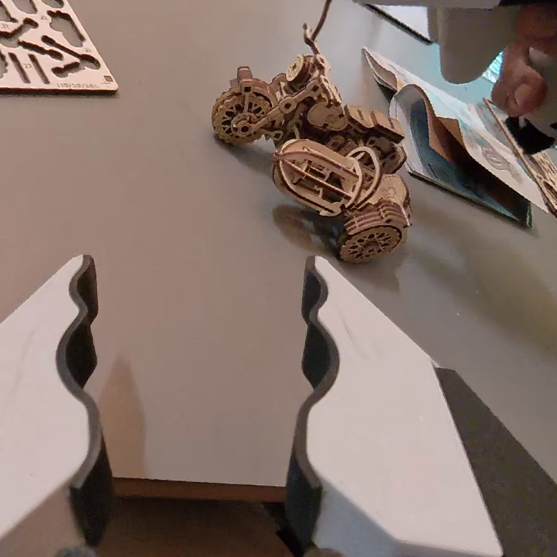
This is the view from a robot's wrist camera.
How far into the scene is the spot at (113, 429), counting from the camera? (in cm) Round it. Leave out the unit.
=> 16
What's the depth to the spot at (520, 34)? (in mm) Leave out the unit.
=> 260
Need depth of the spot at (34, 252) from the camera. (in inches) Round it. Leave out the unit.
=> 7
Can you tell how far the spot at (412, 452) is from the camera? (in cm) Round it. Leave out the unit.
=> 8
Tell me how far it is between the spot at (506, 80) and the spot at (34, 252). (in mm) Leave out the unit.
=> 272
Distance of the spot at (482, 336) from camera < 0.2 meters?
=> no
